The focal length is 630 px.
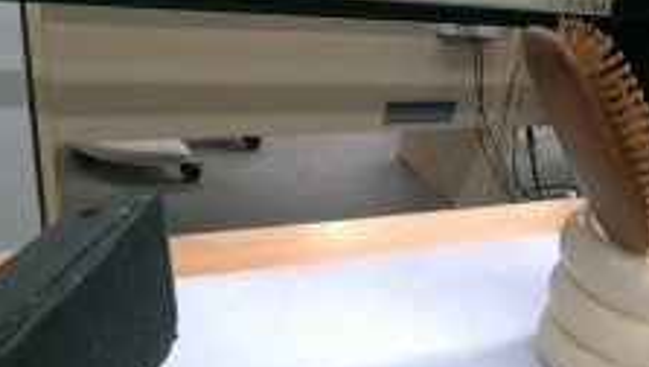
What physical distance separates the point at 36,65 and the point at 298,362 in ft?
3.812

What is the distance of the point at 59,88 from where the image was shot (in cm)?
139.3

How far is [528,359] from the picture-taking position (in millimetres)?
394

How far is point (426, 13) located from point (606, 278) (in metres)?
0.961

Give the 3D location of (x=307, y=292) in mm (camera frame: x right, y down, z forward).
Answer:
(-11, 76, 448)

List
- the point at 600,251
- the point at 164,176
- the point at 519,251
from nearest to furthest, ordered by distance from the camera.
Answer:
the point at 600,251 < the point at 519,251 < the point at 164,176

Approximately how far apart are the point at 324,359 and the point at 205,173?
5.752 ft

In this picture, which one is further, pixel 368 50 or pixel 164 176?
pixel 164 176

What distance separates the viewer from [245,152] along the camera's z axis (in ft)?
7.432

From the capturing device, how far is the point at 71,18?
1.331 meters

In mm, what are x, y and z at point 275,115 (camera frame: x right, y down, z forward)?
(-116, -168, 1572)

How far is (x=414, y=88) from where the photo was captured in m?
1.646

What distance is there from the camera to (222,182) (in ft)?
6.705

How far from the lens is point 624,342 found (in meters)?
0.331

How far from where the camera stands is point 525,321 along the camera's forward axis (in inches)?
17.00

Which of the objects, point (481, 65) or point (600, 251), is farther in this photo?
point (481, 65)

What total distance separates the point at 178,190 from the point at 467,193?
34.57 inches

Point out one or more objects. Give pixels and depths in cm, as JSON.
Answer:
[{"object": "cup", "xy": [635, 316], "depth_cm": 32.8}, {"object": "hairbrush", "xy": [592, 135], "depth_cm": 28.8}]
